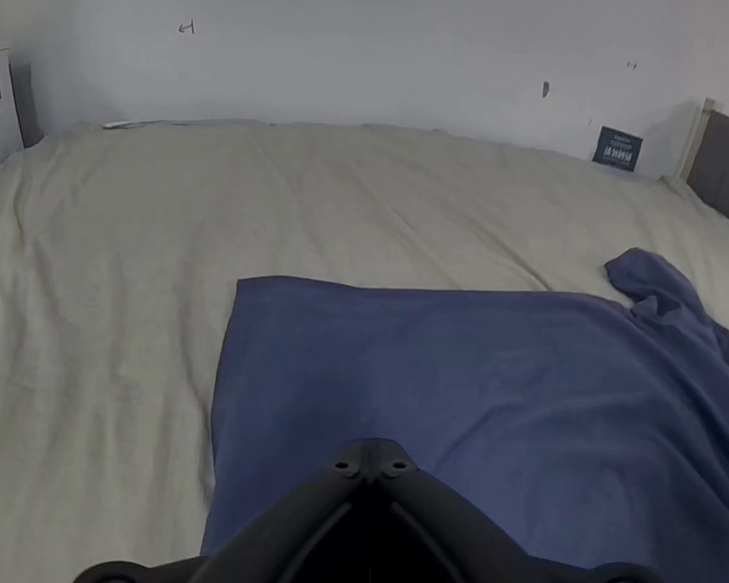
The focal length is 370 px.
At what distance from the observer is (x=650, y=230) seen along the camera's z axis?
551mm

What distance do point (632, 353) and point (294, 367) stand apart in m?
0.31

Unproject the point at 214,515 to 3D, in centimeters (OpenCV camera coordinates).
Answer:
(-8.5, 12.8, 17.3)

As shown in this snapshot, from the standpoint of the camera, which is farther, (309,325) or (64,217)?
(64,217)

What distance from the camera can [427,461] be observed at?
0.21 meters

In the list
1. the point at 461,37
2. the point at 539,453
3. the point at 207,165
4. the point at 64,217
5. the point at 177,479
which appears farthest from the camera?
the point at 461,37

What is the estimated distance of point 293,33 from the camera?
761 millimetres

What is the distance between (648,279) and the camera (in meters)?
0.35

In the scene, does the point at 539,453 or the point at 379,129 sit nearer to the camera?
the point at 539,453

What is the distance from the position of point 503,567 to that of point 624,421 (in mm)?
265

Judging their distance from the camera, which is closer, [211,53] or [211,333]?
[211,333]

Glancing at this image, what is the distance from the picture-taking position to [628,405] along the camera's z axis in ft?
0.81

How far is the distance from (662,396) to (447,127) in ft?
2.83

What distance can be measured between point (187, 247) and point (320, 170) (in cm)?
27.6

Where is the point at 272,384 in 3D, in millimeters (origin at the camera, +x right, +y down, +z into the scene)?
(-63, 64, 242)

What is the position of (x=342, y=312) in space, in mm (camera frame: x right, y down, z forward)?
(-19, 18, 305)

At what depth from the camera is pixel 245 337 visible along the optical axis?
0.27 meters

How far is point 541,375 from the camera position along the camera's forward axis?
0.26 meters

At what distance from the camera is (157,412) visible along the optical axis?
218 millimetres

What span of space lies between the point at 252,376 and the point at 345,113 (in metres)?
0.84

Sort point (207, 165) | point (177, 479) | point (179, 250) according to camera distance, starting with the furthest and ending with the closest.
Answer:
1. point (207, 165)
2. point (179, 250)
3. point (177, 479)

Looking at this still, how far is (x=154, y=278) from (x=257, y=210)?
167mm

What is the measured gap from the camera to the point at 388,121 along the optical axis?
912 millimetres
